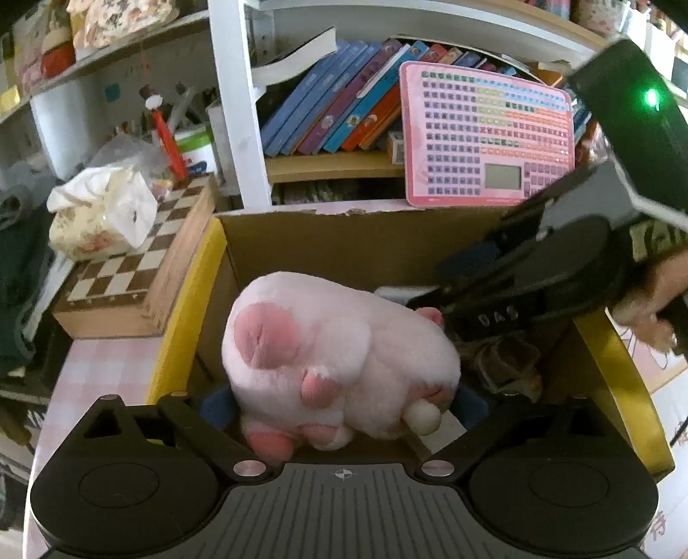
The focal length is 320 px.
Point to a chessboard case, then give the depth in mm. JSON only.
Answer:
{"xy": [129, 274], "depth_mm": 276}

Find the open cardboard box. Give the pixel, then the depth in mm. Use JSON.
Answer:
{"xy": [344, 240], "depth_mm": 227}

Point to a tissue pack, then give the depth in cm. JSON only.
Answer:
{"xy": [99, 210], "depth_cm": 25.9}

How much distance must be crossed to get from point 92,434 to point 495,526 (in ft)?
0.322

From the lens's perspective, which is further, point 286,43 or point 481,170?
point 286,43

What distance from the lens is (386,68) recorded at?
0.378 meters

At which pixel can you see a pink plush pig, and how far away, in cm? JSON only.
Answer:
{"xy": [340, 348], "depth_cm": 10.4}

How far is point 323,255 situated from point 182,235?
20.4 cm

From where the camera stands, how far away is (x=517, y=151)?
402mm

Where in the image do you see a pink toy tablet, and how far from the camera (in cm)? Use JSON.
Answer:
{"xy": [486, 133], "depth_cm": 39.1}

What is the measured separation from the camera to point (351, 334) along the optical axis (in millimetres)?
107

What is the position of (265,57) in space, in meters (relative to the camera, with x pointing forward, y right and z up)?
(0.482, -0.154, 0.465)

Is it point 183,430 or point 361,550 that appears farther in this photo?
point 183,430

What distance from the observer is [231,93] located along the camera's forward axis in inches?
12.62

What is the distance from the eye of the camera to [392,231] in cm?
22.4

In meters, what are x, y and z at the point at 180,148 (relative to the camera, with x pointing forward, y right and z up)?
(0.414, -0.255, 0.232)

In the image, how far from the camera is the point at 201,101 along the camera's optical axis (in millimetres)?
449

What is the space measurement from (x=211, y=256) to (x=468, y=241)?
18.4cm

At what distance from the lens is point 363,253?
23.6 centimetres

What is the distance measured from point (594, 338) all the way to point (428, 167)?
1.094 feet

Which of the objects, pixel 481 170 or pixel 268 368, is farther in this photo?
pixel 481 170

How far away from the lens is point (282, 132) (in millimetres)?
444
